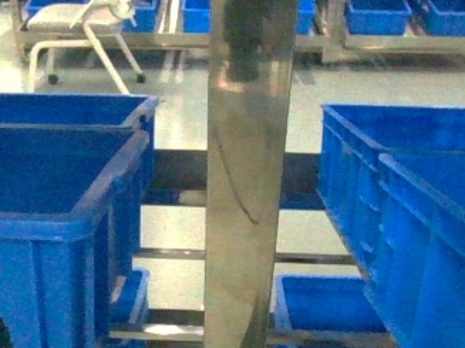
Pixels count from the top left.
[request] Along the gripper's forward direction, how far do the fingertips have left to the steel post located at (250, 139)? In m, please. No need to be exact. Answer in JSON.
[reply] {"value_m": 0.18}
